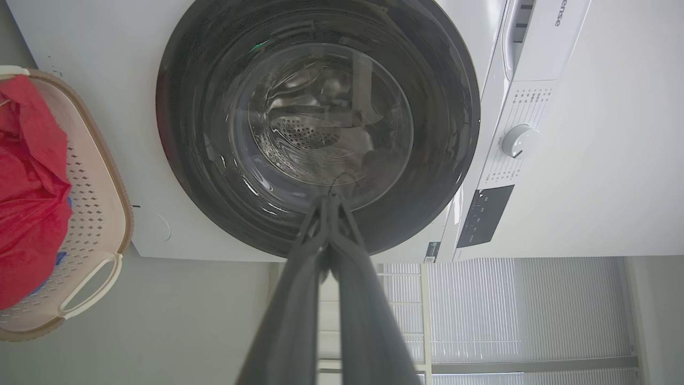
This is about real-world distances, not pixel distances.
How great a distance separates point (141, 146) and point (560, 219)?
0.873 m

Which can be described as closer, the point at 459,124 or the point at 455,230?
the point at 459,124

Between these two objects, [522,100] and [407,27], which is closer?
[407,27]

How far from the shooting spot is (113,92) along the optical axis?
1.347 feet

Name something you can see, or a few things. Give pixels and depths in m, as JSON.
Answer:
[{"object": "control knob", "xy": [520, 141], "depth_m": 0.433}]

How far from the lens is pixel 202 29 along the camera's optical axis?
329 mm

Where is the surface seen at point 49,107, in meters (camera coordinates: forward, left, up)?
(0.343, 0.408, 0.109)

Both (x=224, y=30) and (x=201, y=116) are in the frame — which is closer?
(x=224, y=30)

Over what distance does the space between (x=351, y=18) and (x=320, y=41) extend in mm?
58

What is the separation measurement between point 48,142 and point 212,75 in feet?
0.771

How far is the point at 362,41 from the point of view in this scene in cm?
35.7

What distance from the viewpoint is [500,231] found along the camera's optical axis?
1.925 feet

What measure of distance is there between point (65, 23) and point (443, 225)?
0.719 metres

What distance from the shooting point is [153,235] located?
1.916ft

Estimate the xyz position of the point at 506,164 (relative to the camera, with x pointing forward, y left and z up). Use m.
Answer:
(0.478, -0.305, 0.036)

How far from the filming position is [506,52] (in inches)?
14.60

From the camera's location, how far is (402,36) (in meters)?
0.337

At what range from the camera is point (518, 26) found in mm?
353
